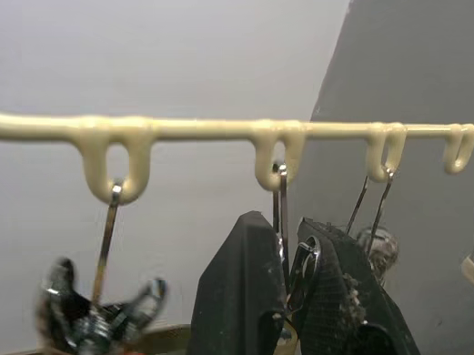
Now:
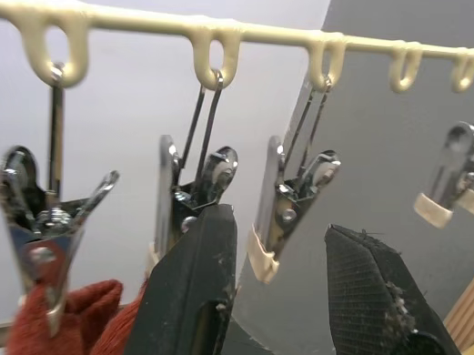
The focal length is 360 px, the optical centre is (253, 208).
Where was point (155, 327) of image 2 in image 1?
on the gripper
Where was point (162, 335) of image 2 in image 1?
on the gripper
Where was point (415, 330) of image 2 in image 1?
on the gripper
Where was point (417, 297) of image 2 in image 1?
on the gripper
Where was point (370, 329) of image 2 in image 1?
on the gripper
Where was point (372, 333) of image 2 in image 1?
on the gripper
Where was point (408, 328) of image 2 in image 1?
on the gripper
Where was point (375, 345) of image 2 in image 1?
on the gripper
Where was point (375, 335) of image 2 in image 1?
on the gripper
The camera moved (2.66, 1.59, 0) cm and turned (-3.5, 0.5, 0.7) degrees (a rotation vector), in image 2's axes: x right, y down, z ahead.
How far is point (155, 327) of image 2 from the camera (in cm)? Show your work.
In image 1: it moves with the camera, so can't triangulate
Estimated depth: about 6.0 cm
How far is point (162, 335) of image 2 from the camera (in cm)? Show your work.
In image 1: it moves with the camera, so can't triangulate
Estimated depth: about 5.9 cm
